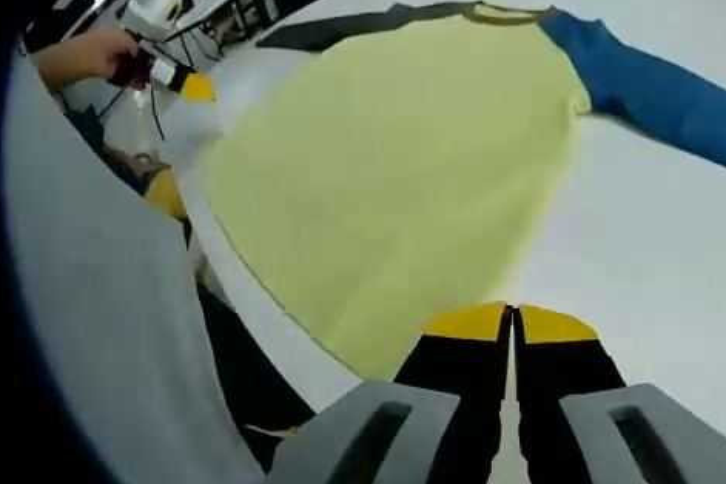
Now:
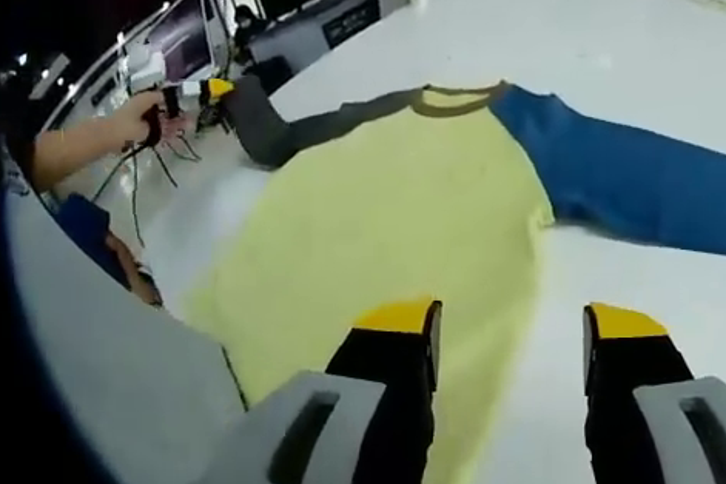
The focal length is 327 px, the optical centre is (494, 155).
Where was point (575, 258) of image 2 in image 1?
[606, 143]
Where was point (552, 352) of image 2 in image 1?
[579, 215]
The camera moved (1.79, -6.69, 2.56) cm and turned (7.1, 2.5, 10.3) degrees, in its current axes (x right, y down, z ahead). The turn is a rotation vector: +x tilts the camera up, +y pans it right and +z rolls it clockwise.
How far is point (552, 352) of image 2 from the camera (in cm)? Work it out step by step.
Match in image 1: (579, 215)
Lens distortion: too large to triangulate
Depth ~ 17.1 cm
